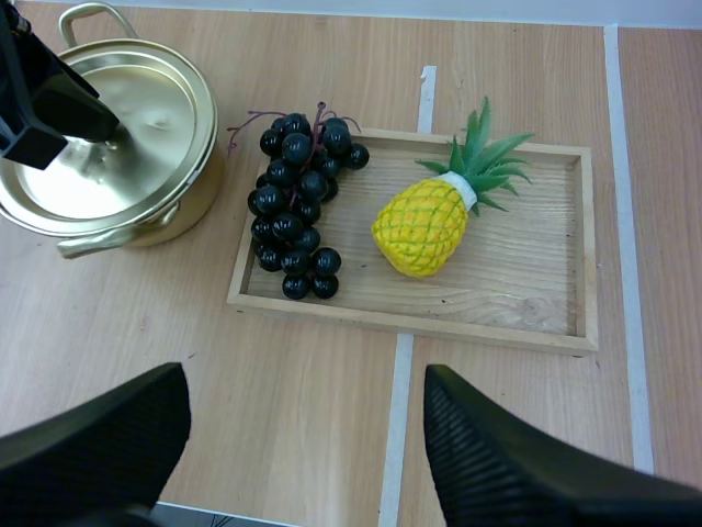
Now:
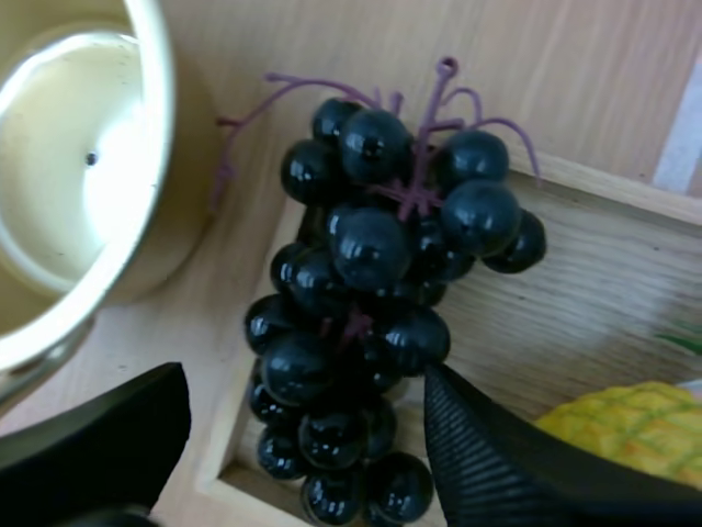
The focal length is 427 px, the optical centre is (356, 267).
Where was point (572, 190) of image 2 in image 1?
[380, 140]
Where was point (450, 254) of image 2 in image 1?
[331, 151]
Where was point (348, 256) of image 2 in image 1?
[293, 146]
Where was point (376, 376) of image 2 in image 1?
[311, 198]
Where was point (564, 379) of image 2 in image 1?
hidden
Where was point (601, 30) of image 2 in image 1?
[383, 92]
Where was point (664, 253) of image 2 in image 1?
[423, 160]
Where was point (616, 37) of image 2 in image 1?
[390, 94]
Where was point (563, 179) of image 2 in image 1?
[375, 136]
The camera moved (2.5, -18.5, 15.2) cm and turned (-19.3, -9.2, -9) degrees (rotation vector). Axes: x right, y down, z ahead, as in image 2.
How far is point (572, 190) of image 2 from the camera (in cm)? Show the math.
Match in image 1: (380, 140)
Lens distortion: small
Corrected for the turn = (380, 140) rotated by (19.3, 9.2, 9) degrees = (499, -35)
Disparity in y = -35 − 190 = -225 px
Pixels from centre = -35 − 267 = -302 px
Depth = (focal length × move down − pixels from centre × move ahead) / disparity = (427 × (-18.5) − (-302) × 15.2) / (-225) = (-7899.5 − (-4590.4)) / (-225) = -3309.1 / (-225) = 14.7 cm
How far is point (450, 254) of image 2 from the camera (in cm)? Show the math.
Match in image 1: (331, 151)
Lens distortion: small
Corrected for the turn = (331, 151) rotated by (19.3, 9.2, 9) degrees = (436, -25)
Disparity in y = -25 − 254 = -279 px
Pixels from centre = -25 − 267 = -292 px
Depth = (focal length × move down − pixels from centre × move ahead) / disparity = (427 × (-18.5) − (-292) × 15.2) / (-279) = (-7899.5 − (-4438.4)) / (-279) = -3461.1 / (-279) = 12.4 cm
